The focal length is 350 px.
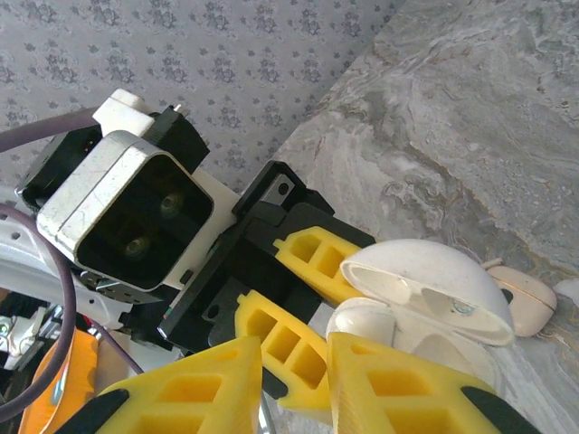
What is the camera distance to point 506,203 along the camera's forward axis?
0.324m

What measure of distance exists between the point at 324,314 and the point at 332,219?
11.41 inches

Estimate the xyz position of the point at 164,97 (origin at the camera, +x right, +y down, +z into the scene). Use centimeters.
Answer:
(-22.8, -21.7, 63.3)

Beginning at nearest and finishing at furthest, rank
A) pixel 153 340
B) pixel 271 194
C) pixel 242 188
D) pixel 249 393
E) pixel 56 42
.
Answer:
1. pixel 249 393
2. pixel 271 194
3. pixel 153 340
4. pixel 56 42
5. pixel 242 188

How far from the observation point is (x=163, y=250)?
12.5 cm

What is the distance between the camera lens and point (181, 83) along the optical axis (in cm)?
63.2

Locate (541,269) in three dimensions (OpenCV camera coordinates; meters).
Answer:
(0.199, 0.042, 0.277)

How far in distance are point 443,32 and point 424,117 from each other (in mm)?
166

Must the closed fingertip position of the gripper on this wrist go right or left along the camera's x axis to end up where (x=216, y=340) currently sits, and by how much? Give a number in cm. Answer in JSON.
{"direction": "left", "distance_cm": 2.8}

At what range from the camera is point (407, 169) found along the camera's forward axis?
43.1 cm

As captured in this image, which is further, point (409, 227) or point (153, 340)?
point (153, 340)

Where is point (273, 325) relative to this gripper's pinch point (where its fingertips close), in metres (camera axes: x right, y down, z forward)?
(-0.007, 0.005, 0.037)

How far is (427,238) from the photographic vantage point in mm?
369

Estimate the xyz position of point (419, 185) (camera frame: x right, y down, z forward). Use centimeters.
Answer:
(14.8, -3.6, 40.6)

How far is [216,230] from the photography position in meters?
0.166

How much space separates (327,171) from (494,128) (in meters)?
0.237

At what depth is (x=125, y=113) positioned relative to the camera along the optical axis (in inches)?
5.13

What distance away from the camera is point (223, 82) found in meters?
0.656

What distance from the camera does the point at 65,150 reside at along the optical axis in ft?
0.581

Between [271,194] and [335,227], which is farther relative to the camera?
[271,194]

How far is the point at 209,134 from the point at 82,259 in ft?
2.053

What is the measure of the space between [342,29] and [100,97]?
46.2 centimetres

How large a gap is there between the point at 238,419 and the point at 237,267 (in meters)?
0.094

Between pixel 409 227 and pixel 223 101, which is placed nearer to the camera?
pixel 409 227

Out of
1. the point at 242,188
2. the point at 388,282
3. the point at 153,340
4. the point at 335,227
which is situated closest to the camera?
the point at 388,282

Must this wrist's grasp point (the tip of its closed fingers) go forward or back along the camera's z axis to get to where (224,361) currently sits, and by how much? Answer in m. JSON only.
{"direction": "back", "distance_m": 0.017}

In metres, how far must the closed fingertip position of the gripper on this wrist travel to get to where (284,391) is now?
0.030
